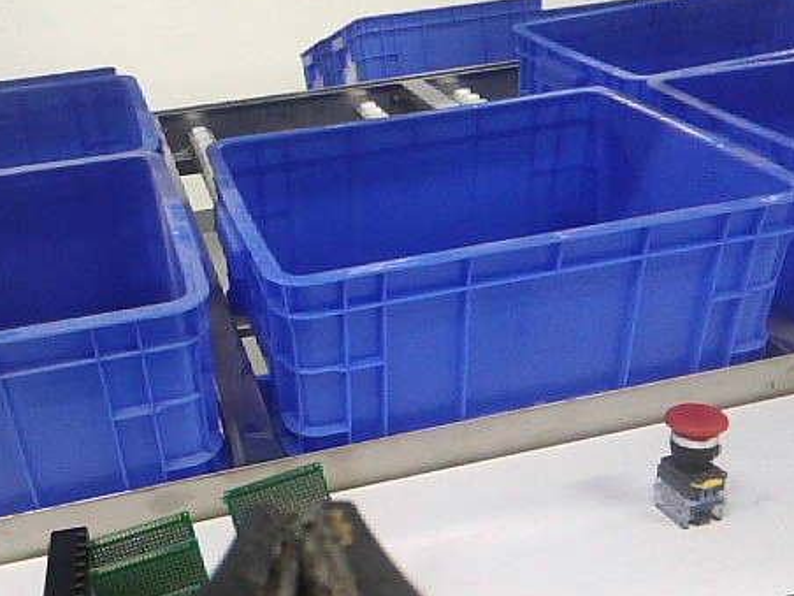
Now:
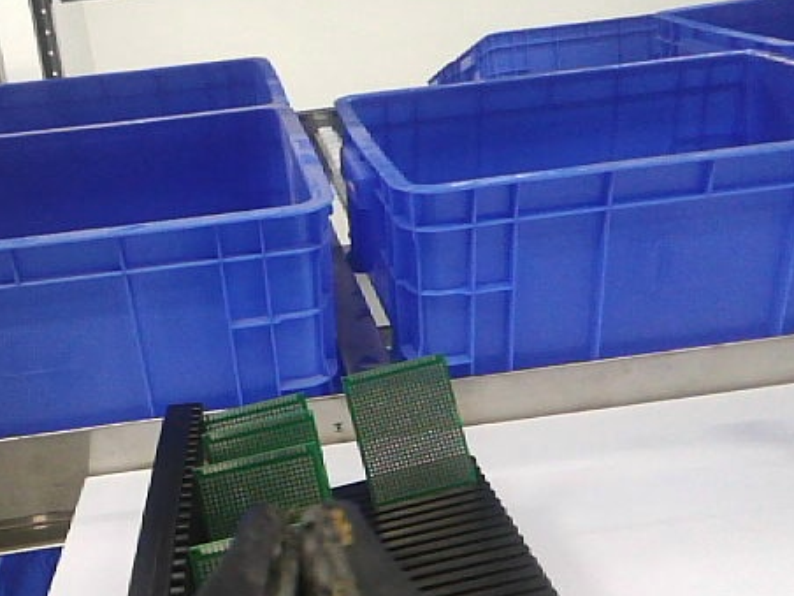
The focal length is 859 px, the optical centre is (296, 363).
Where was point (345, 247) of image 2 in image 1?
[224, 289]
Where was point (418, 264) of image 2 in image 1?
[294, 345]
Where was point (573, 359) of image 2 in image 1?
[441, 420]
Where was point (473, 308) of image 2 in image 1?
[348, 383]
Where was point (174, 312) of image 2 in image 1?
[53, 407]
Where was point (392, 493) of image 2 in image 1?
out of view
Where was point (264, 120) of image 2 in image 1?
[135, 167]
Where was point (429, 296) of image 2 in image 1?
[306, 374]
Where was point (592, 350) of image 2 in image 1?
[459, 409]
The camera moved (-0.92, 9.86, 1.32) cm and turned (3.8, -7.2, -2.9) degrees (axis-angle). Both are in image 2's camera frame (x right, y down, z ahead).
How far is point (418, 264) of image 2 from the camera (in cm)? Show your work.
In image 1: (294, 345)
Lens distortion: small
Corrected for the turn = (294, 345) rotated by (-3.8, 7.2, 2.9) degrees = (402, 405)
Parallax in y = 405 - 264 = 141 px
Pixels from centre = 405 - 363 = 42 px
Depth = (focal length · move down - pixels from centre · move ahead) / parallax = (859 · 9.86 - 42 · 1.32) / 141 = (8469.74 - 55.44) / 141 = 8414.3 / 141 = 59.7 cm
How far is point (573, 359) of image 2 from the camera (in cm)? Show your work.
In image 1: (441, 420)
Lens distortion: small
Corrected for the turn = (441, 420) rotated by (-3.8, 7.2, 2.9) degrees = (552, 491)
Parallax in y = 491 - 359 = 132 px
Pixels from centre = 491 - 363 = 128 px
Depth = (focal length · move down - pixels from centre · move ahead) / parallax = (859 · 9.86 - 128 · 1.32) / 132 = (8469.74 - 168.96) / 132 = 8300.78 / 132 = 62.9 cm
